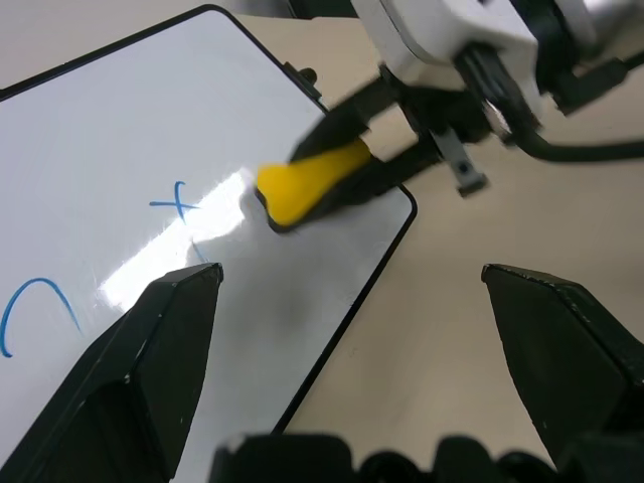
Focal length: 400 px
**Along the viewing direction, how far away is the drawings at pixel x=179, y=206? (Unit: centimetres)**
19.9cm from the camera.

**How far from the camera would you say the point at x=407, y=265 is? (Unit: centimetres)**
I'd say 25.2cm.

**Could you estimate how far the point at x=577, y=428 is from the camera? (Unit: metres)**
It's about 0.069m away.

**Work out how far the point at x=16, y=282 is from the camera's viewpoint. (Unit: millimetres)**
Somewhere near 156mm.

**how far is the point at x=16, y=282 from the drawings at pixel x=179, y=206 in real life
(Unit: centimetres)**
I'd say 7.4cm.

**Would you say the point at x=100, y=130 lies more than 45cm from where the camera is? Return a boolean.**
False

